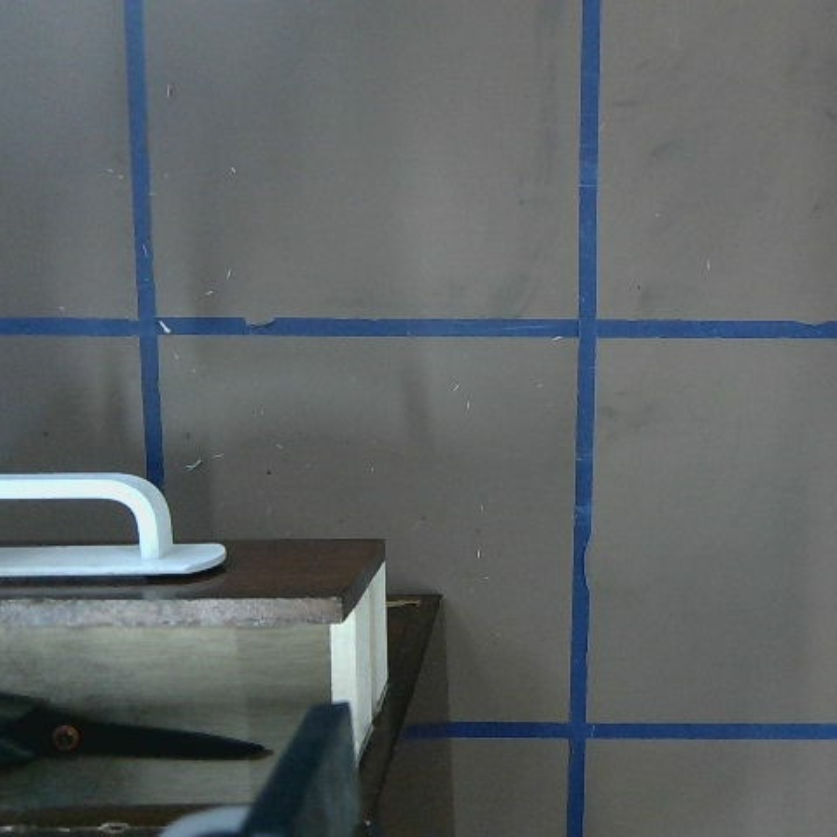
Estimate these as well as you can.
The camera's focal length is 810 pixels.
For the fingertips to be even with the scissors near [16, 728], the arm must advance 17.2 centimetres.
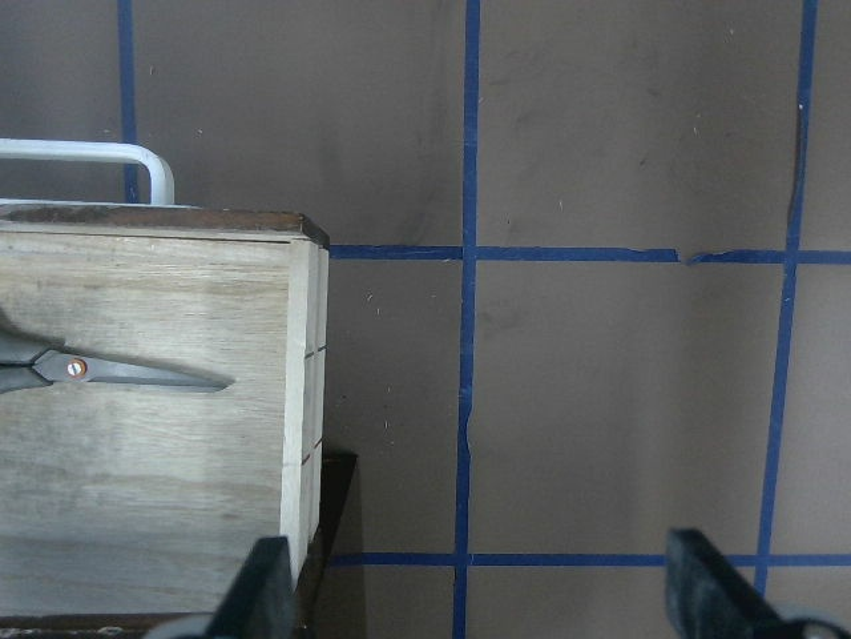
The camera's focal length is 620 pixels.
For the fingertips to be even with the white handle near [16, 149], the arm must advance 15.4 centimetres.
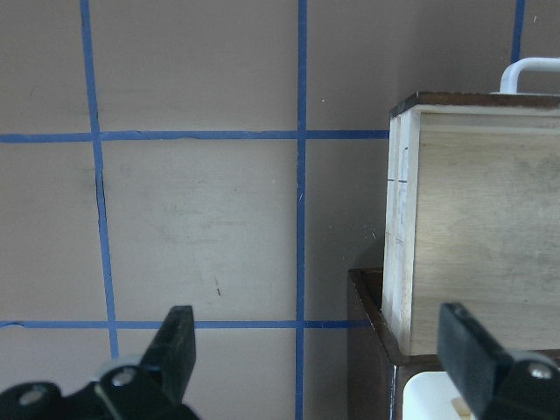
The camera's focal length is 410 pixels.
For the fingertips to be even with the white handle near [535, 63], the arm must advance 19.6 centimetres.
